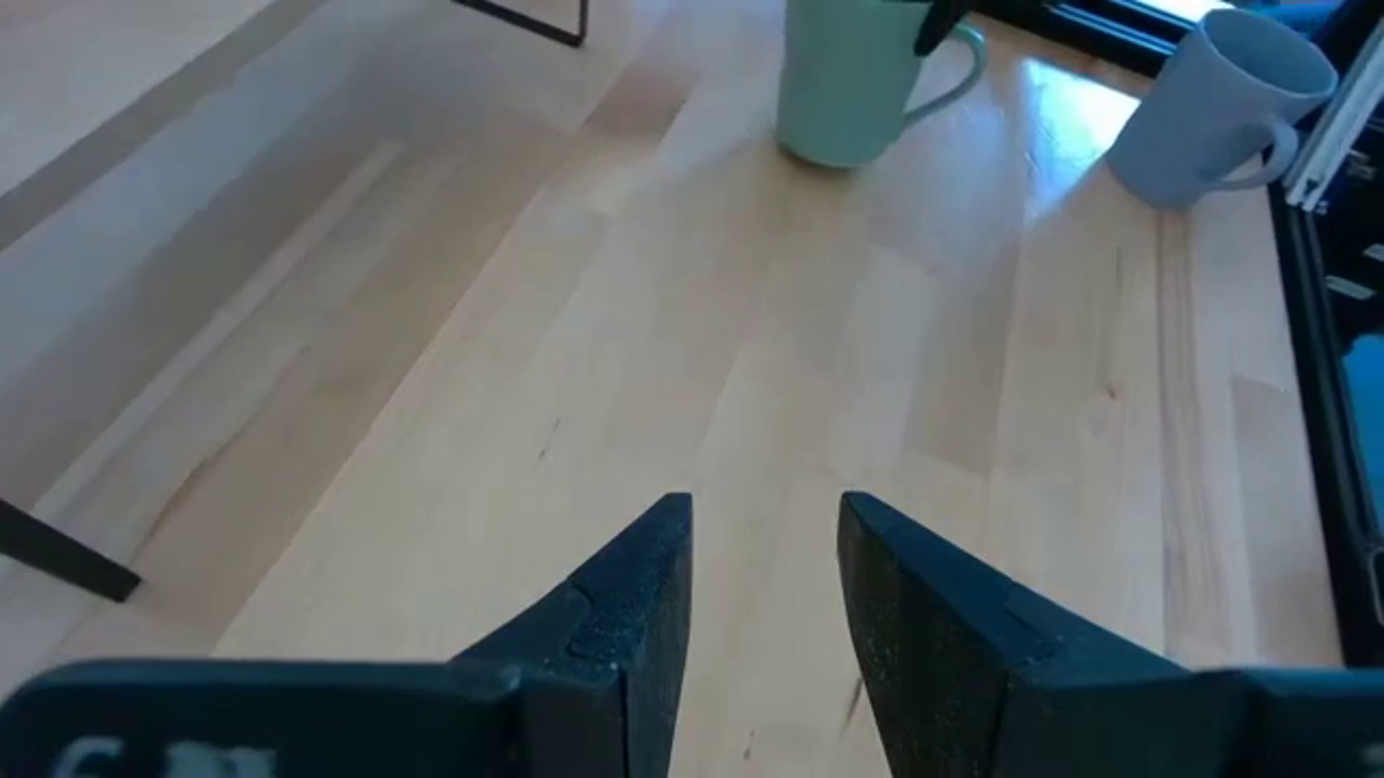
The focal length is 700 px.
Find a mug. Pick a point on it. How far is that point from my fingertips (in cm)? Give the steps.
Where the fingertips would meet: pixel (763, 518), depth ≈ 11.0 cm
Mug: pixel (1246, 76), depth ≈ 41.0 cm
Ahead = object depth - fingertip depth = 41.0 - 11.0 = 30.0 cm
Right of the fingertips ≈ 31.5 cm
Down from the fingertips ≈ -20.8 cm
Straight-line distance = √(ahead² + right² + down²) = √(30.0² + 31.5² + (-20.8)²) = 48.2 cm
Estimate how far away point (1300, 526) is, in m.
0.378
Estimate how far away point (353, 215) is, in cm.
37.0
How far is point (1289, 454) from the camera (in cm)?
40.2
